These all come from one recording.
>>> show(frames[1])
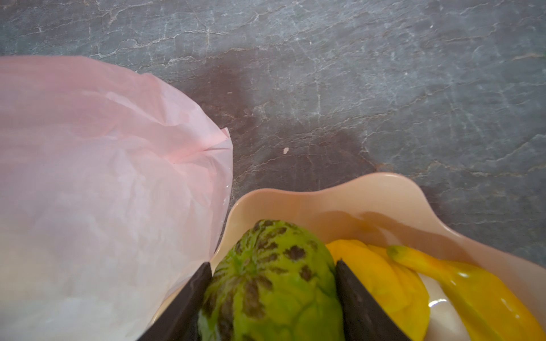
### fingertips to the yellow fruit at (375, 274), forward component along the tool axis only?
For the fingertips to be even with the yellow fruit at (375, 274), the arm must advance 0.7 cm.

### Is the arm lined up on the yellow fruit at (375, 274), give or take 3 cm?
no

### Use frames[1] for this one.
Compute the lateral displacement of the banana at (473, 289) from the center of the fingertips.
Measured left/right from the fingertips, the banana at (473, 289) sits 11.1 cm right.

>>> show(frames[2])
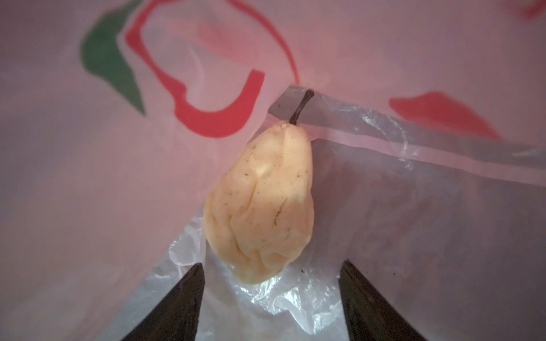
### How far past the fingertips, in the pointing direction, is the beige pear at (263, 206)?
Projected onto the approach axis, the distance from the fingertips to the beige pear at (263, 206) comes to 2.0 cm.

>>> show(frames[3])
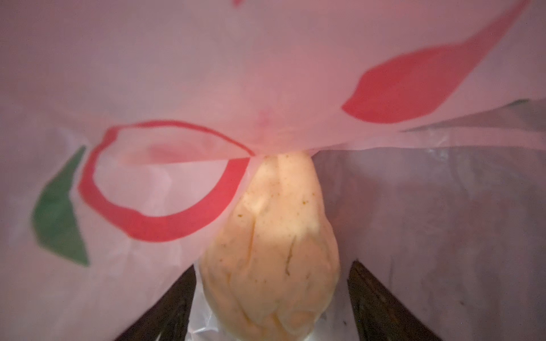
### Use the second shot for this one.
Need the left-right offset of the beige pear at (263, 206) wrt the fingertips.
The arm's lateral step to align the jaws with the beige pear at (263, 206) is 0.2 cm left.

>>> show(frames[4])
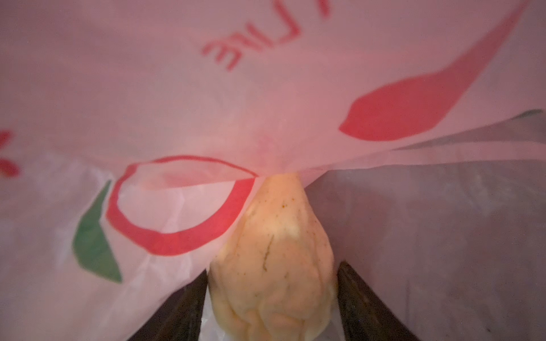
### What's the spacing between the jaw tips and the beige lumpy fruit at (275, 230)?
The beige lumpy fruit at (275, 230) is located 2.7 cm from the end effector's fingertips.

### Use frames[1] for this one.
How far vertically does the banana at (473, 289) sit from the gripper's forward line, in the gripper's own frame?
On the wrist cam picture, the banana at (473, 289) is away from where the fingers aim, vertically, by 1.5 cm down.

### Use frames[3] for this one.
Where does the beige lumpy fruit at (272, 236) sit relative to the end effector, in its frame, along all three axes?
The arm brings its fingertips to the beige lumpy fruit at (272, 236) by translating the gripper 0.2 cm right, 1.1 cm up and 1.3 cm forward.

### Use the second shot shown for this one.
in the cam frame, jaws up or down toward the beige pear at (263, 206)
To aim directly at the beige pear at (263, 206), the end effector must shift, in its own camera frame, up.

